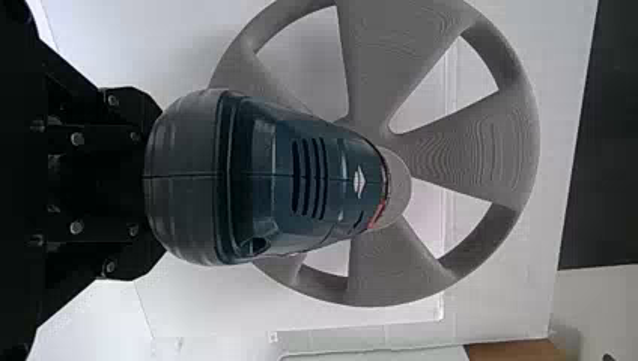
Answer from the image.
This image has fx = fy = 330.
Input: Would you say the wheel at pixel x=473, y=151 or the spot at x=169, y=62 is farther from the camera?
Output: the spot at x=169, y=62
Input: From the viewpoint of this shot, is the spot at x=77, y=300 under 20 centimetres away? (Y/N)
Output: N
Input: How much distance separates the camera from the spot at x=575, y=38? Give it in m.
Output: 0.854 metres
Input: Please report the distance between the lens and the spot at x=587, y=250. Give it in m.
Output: 1.086 metres
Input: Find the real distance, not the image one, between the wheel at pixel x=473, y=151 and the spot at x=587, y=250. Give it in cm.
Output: 117.2 centimetres
